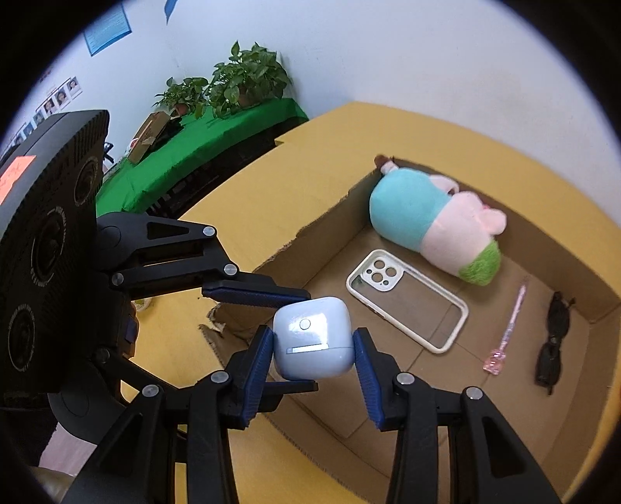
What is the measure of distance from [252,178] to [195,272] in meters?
0.46

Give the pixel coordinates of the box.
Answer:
[600, 341]

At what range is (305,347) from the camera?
11.1 cm

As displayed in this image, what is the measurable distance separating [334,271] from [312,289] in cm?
3.9

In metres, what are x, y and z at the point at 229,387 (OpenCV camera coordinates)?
(-0.029, 0.041, 0.072)

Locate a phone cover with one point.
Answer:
[382,273]

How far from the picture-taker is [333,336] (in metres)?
0.11

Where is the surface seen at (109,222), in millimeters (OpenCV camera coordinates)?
(-117, -26, 99)

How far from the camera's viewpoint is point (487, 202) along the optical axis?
0.24 m

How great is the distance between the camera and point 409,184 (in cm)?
24.9

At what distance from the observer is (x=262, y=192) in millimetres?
468

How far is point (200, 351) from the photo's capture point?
0.30m

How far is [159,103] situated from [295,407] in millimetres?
2265

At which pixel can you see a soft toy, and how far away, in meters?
[427, 225], 0.241 meters

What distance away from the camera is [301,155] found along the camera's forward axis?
1.742 ft

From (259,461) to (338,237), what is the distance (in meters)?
0.30

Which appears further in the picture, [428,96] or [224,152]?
[224,152]

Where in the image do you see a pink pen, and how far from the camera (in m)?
[512, 322], 0.212 m

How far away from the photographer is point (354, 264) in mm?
317

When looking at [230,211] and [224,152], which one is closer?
[230,211]

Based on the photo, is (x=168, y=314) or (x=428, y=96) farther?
(x=428, y=96)

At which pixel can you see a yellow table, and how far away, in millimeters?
[272,186], 473 millimeters
